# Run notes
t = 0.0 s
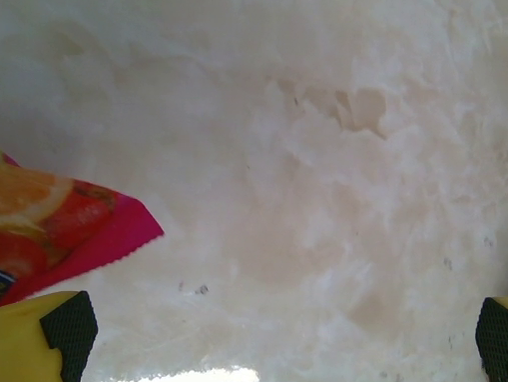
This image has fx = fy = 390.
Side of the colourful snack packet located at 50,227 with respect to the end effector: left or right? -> left
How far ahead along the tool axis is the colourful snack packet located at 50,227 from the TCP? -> 0.016 m
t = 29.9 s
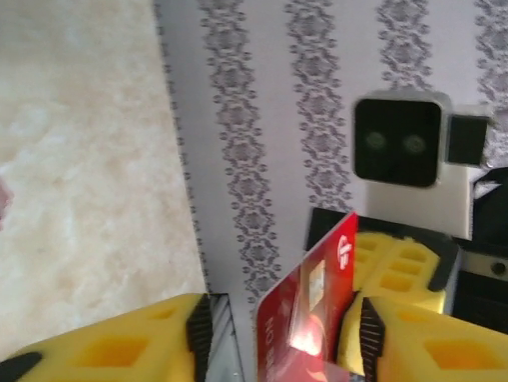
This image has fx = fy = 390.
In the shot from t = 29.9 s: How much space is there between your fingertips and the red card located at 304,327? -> 0.005 m
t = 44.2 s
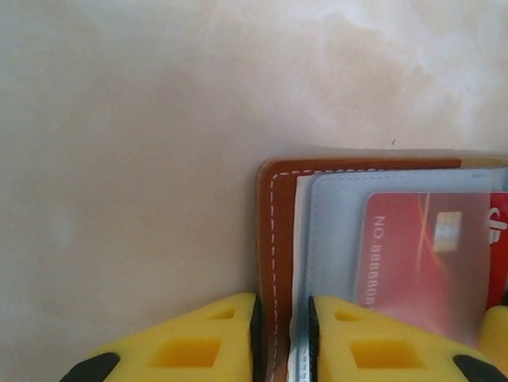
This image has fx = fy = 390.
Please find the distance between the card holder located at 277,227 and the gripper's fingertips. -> 0.023 m
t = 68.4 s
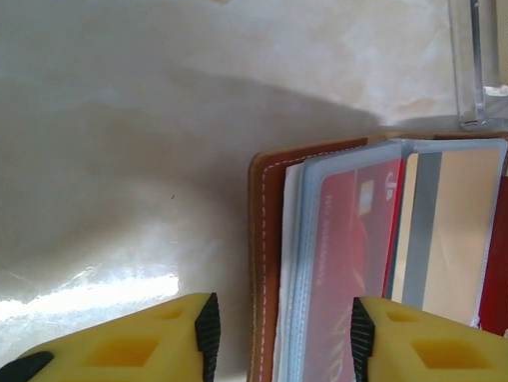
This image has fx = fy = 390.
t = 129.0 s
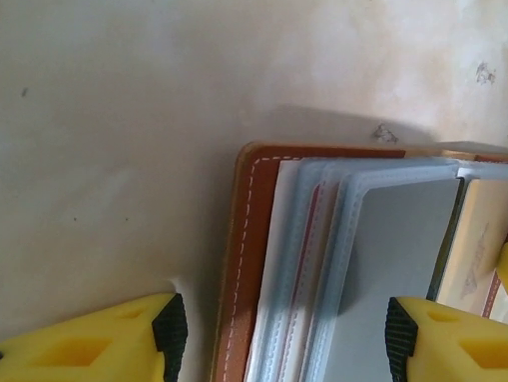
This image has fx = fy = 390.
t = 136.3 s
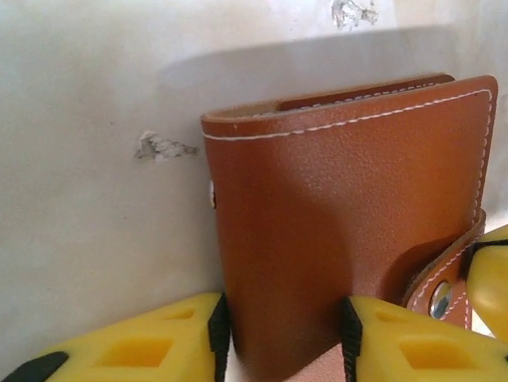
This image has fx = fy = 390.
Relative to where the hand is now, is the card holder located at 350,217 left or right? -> right
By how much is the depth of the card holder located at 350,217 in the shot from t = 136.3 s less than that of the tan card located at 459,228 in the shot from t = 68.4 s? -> 0.088 m
